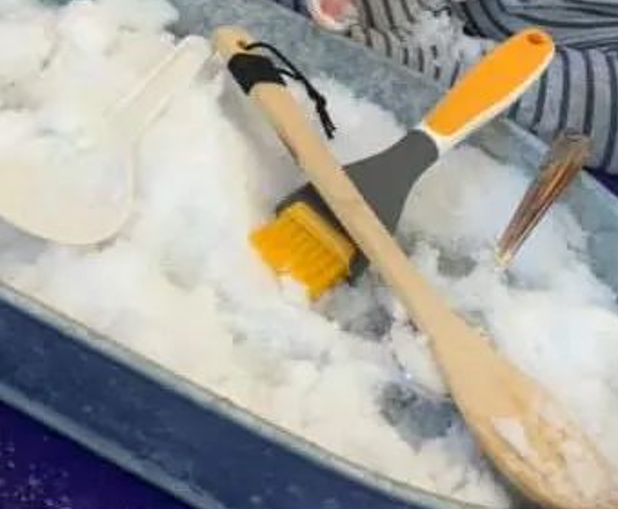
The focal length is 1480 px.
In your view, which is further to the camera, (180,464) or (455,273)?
(455,273)

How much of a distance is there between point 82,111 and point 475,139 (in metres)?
0.19

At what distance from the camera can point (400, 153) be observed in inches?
24.4

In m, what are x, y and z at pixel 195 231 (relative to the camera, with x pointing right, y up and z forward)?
(-0.05, 0.01, 0.59)

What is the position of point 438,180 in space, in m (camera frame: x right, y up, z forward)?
(0.06, 0.03, 0.67)

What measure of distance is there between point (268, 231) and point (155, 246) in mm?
46

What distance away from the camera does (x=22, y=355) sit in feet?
1.67

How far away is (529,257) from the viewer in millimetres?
643

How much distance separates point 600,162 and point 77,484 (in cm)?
41

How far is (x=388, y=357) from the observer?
57cm

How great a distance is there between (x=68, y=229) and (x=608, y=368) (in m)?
0.22

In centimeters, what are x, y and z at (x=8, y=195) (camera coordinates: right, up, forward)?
(-11, 2, 56)

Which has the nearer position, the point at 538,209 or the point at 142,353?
the point at 142,353

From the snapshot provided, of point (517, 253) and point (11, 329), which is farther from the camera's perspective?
point (517, 253)

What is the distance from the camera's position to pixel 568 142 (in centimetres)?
62

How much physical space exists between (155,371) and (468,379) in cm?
13

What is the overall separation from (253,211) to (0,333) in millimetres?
137

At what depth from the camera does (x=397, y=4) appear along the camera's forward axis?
32.4 inches

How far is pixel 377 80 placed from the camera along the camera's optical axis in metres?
0.70

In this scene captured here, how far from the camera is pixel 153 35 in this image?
2.25 feet

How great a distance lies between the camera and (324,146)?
0.61 metres
